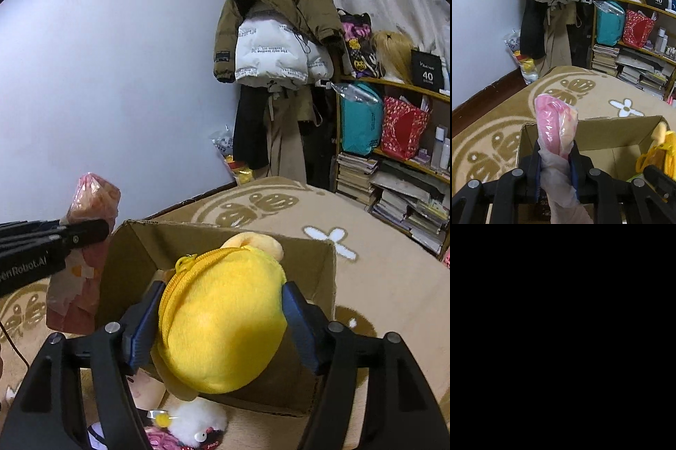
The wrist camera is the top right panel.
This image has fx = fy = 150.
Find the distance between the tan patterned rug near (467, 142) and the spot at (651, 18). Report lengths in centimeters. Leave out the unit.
115

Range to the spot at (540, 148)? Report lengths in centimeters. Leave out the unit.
10

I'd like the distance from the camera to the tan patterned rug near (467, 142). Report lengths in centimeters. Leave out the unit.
31

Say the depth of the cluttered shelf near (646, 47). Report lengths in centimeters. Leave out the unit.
87

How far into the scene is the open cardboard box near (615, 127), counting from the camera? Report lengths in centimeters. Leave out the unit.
24

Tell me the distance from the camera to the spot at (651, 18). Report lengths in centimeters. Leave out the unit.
68

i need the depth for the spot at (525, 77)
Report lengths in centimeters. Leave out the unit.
121

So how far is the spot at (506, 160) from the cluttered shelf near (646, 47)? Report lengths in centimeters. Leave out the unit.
110

